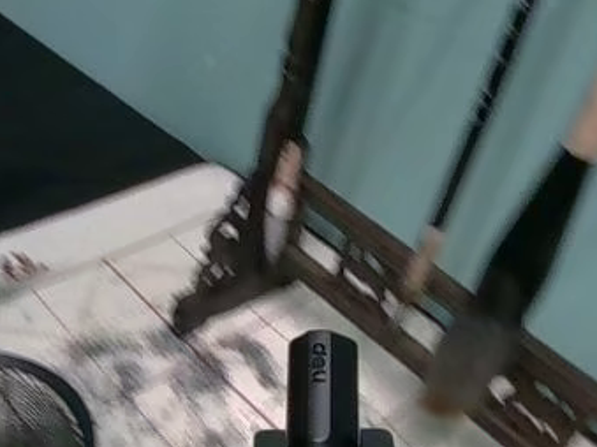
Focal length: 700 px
Please verify whether the lens is less than 30cm from the point at (321, 417). Write 1 for yes and 0 for no. -> 1
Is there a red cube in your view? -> No, there isn't one.
What's the additional depth of the spot at (254, 423) compared with the spot at (506, 368)? -> 5.6cm.
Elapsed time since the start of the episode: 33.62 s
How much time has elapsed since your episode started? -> 33.62 seconds have elapsed since the episode started.
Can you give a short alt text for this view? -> A blurry, tilted view of a pale, plank-lined surface with dark ornate trim against a teal background.
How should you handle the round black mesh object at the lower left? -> Grip it gently to avoid denting it.
